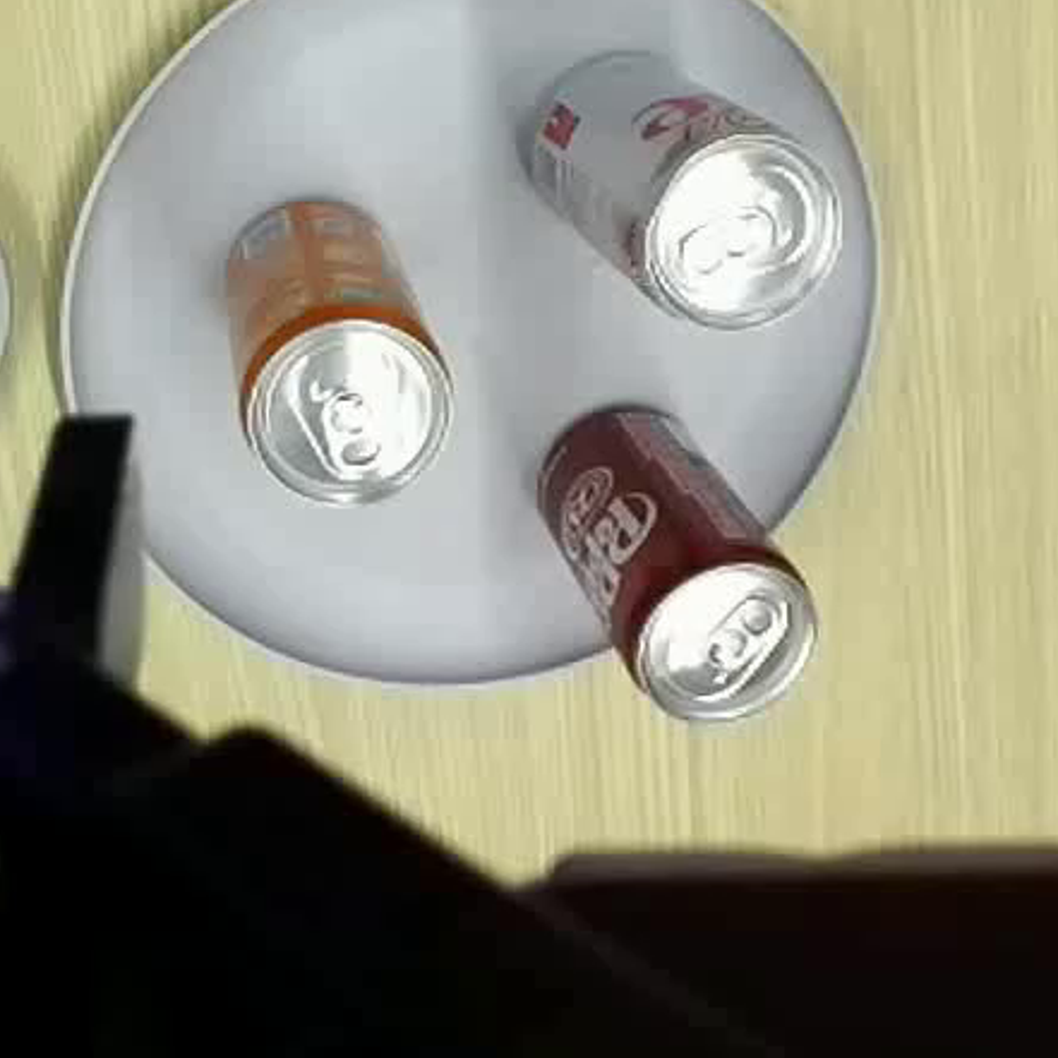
Viewing this photo upside down, on which side of the silver can at pixel (615, 145) does the orange can at pixel (315, 284) appear: left or right?
right
If the arm picks up objects in order from the right of the image to the left, which does it grab first, the orange can at pixel (315, 284) or the dark red can at pixel (641, 514)?
the dark red can
If the image is read out row by row starting from the top, is the dark red can at pixel (641, 514) reached after the silver can at pixel (615, 145)?
yes
When handing tools across in bottom-to-top image order, which of the silver can at pixel (615, 145) or the dark red can at pixel (641, 514) passes over first?
the dark red can
